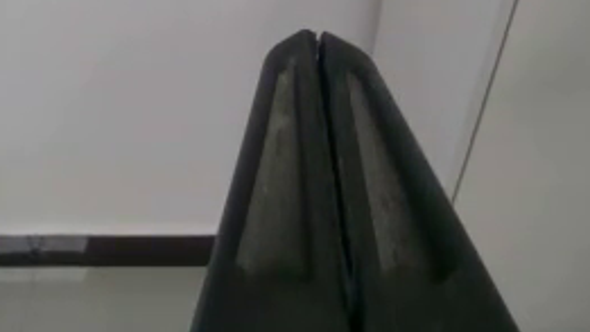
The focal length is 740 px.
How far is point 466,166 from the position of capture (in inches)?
24.43

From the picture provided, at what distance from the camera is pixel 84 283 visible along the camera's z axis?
114.4 cm

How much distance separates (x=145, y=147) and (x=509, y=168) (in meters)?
0.52

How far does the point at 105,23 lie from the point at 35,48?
0.297 feet

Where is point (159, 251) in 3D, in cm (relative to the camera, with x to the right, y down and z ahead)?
(-21.1, 13.0, 115.2)

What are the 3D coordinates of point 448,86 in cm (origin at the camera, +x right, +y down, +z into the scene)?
(12.5, -6.6, 60.7)

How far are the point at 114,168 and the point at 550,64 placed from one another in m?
0.64

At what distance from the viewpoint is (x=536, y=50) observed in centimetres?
53.1

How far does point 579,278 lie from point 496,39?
36.2cm

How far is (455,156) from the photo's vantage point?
2.008 feet

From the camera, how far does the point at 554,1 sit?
1.636ft

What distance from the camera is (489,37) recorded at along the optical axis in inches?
20.48

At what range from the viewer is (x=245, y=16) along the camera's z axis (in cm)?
83.2

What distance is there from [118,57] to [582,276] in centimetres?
55.9

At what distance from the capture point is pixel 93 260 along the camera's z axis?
1157 mm

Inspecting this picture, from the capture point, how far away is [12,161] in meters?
0.98

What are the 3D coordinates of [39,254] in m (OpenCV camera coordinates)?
(-0.392, 0.133, 1.132)
